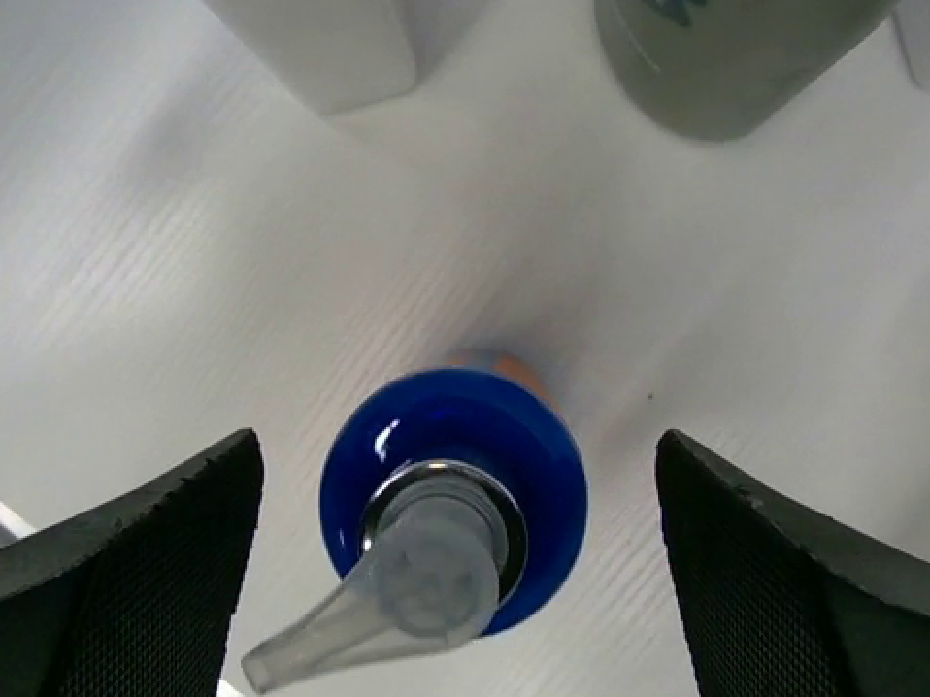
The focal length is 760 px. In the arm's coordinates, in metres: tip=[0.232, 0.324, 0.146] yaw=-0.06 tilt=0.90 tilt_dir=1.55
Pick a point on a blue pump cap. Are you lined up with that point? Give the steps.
Blue pump cap: pixel (453, 499)
Where the gripper would land if lowered vertically: (456, 443)
Gap right in the picture ≈ 0.000 m
Gap up in the picture ≈ -0.006 m
Picture right, in the arm's axes = (cos(yaw), sin(yaw)) = (cos(-0.06), sin(-0.06)) = (0.998, -0.060)
Picture up, in the arm's axes = (-sin(yaw), cos(yaw)) = (0.060, 0.998)
Move = gap right × picture right + gap up × picture up = 0.000 × (0.998, -0.060) + (-0.006) × (0.060, 0.998) = (0.000, -0.006) m
New position = tip + move = (0.232, 0.324) + (0.000, -0.006) = (0.232, 0.318) m
Length of the move = √(0.000² + (-0.006)²) = 0.006 m
Lined up (within 0.02 m)? 0.006 < 0.02, so yes
